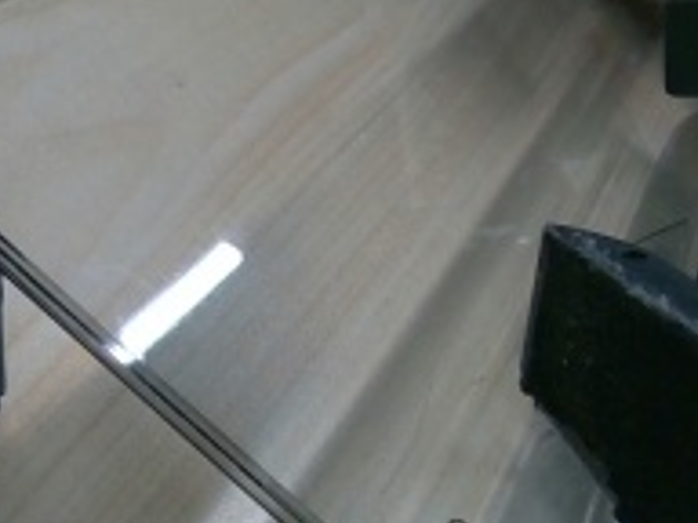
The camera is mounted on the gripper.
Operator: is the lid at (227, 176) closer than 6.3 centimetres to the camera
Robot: no
